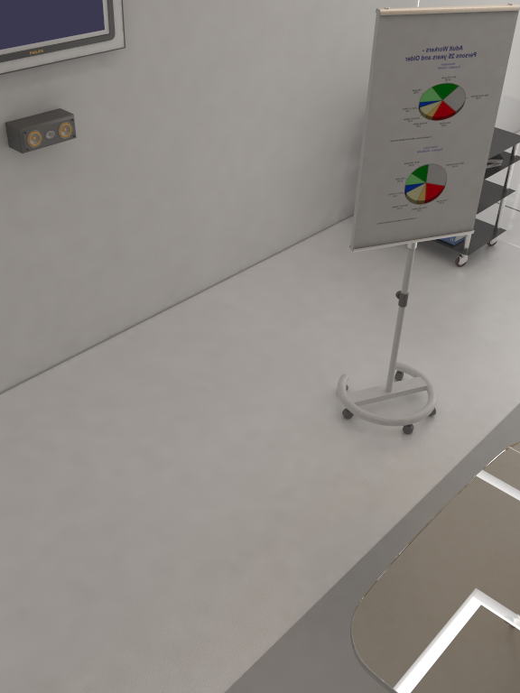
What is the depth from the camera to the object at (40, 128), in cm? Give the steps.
Edges: (7, 139), (74, 121)
Actual span across the line of sight ≈ 32.5 cm
Apparent span = √((74 - 7)² + (139 - 121)²) = 69 px
Focal length ≈ 800 px
Depth = focal length · actual span / apparent span = 800 · 32.5 / 69 = 376.8 cm
